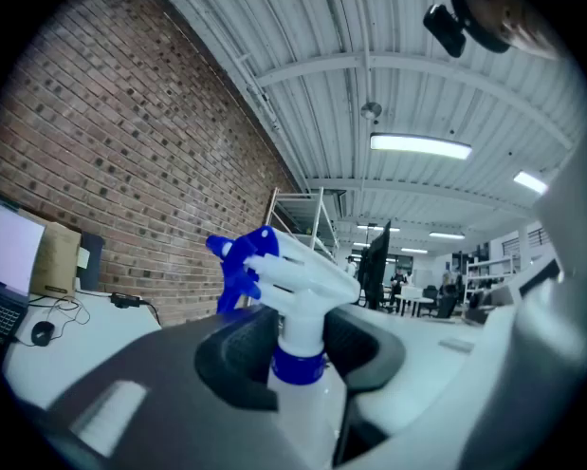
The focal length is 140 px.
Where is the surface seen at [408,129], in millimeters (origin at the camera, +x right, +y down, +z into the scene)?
(1361, -1241, 1181)

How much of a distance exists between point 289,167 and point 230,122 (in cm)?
119.5

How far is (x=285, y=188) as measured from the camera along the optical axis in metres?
2.040

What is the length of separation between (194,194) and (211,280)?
0.686 meters

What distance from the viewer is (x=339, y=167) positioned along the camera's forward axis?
7.401 feet

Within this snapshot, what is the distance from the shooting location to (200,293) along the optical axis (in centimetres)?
95.8

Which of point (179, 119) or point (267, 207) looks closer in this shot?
point (179, 119)

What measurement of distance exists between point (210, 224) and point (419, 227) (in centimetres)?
439.7

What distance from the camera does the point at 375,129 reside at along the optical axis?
1358mm

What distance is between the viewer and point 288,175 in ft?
6.749

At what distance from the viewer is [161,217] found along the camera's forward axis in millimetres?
664

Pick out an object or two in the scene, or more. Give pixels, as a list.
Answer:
- spray bottle (301, 272)

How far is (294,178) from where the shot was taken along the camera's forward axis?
7.419 ft

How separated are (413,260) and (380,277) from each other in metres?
2.970

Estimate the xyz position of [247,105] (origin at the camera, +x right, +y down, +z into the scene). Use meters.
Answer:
(-0.444, -1.253, 1.068)

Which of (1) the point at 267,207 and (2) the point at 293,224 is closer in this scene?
(1) the point at 267,207

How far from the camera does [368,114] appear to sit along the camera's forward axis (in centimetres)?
91.2

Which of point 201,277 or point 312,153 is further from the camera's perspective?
point 312,153
